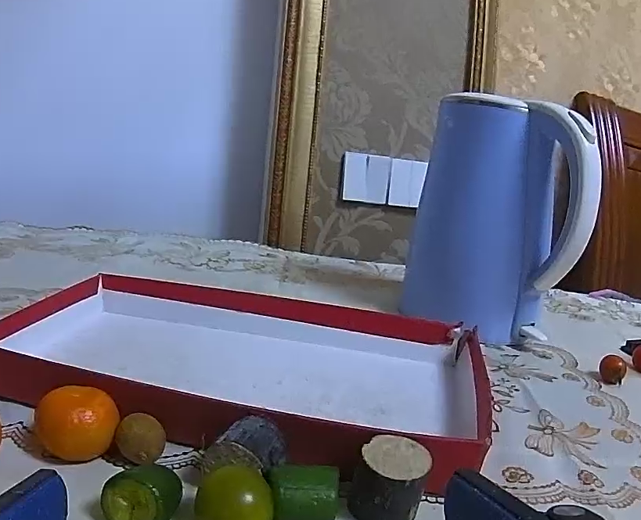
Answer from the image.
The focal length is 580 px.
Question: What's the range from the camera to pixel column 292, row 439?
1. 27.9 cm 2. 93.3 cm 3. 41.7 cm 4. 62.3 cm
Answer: 1

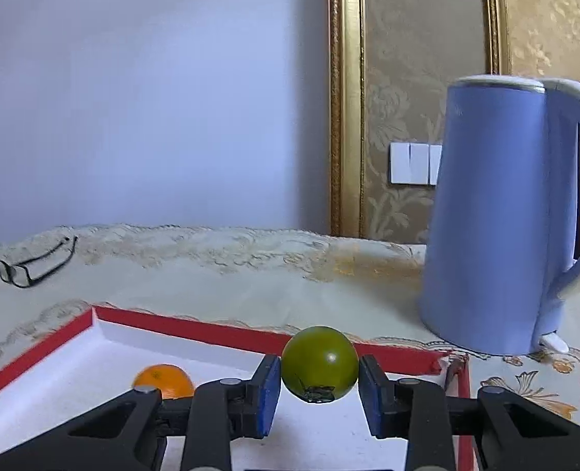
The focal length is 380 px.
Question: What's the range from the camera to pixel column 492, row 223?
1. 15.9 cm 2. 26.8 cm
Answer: 2

